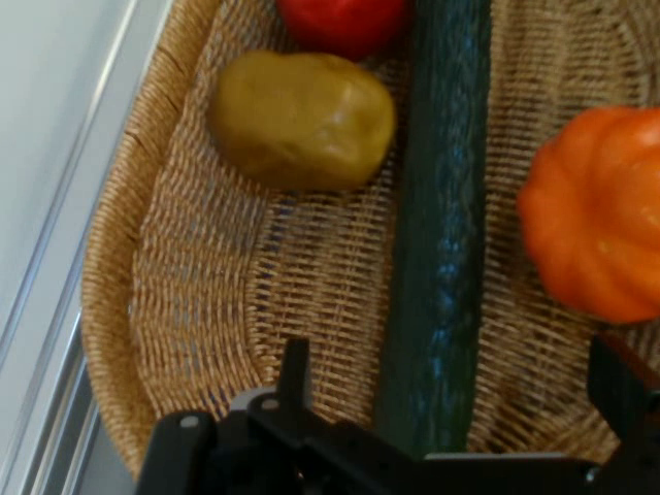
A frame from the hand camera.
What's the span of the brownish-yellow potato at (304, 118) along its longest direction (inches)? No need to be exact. 4 in.
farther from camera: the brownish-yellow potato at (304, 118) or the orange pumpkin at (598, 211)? The brownish-yellow potato.
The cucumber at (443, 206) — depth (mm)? 254 mm.
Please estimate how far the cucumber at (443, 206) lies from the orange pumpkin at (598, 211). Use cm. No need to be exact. 6 cm.
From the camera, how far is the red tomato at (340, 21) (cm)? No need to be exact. 29 cm.
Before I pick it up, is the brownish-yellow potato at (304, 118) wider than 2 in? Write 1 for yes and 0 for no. 1
